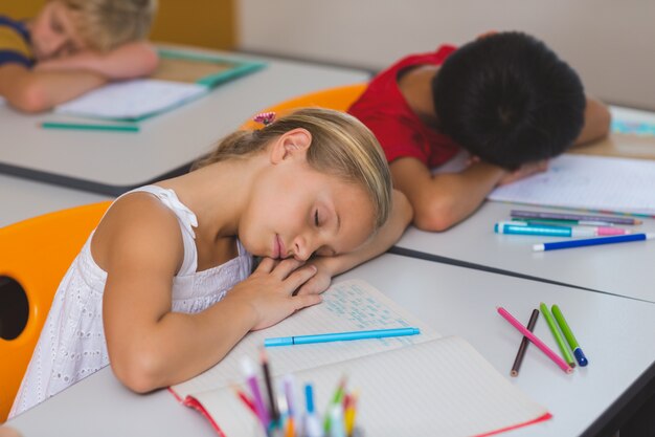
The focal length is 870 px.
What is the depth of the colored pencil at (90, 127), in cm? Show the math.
Edge pixels: (40, 124), (139, 128)
Actual size across the line of sight: about 23.8 cm
Size in the image = sqrt((139 - 40)^2 + (128 - 124)^2) = 99 px
Distance = focal length * actual size / size in the image = 870 * 23.8 / 99 = 209.2 cm
